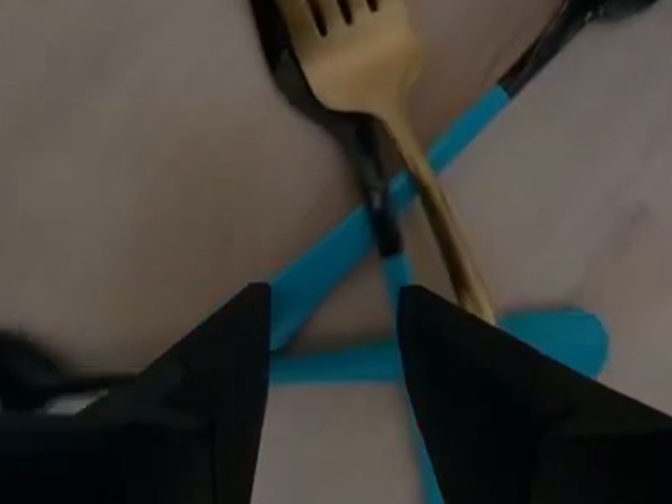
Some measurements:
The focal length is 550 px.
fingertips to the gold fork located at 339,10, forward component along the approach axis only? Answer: The gold fork located at 339,10: 18 mm.
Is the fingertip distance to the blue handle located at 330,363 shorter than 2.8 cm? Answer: yes
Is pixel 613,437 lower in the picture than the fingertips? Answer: Yes.
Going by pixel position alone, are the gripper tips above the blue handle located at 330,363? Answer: Yes.
